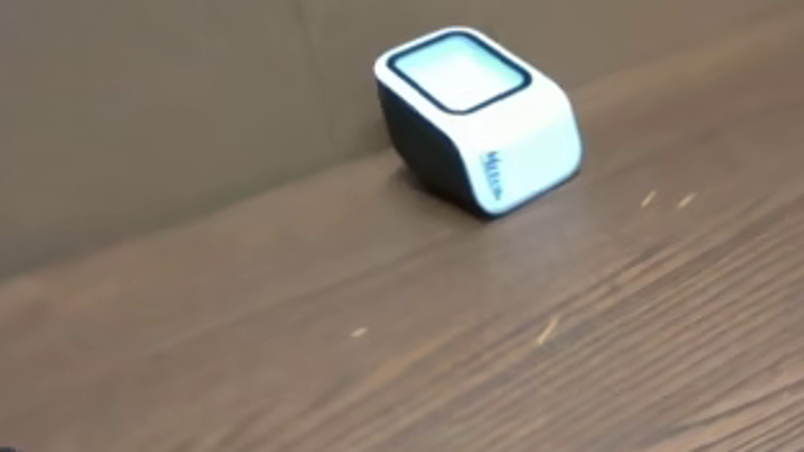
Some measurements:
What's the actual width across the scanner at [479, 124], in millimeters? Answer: 110 mm or so.
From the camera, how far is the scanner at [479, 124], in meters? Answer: Maybe 0.51 m.
